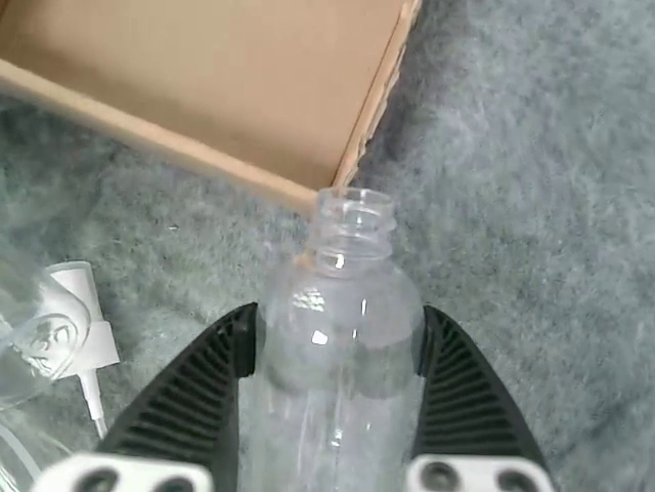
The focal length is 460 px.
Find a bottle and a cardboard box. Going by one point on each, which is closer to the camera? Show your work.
Bottle: at (340, 323), depth ≈ 11.6 cm
Cardboard box: at (264, 92), depth ≈ 19.0 cm
Compare the depths: 11.6 < 19.0
Closer: bottle
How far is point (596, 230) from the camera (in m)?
0.194
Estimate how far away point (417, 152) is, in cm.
19.2
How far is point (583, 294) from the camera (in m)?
0.193
